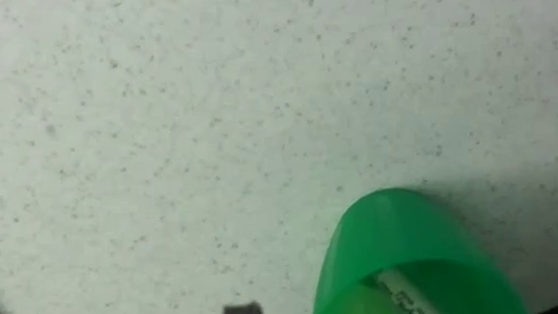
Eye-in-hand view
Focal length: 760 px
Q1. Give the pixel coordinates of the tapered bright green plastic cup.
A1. [390, 235]

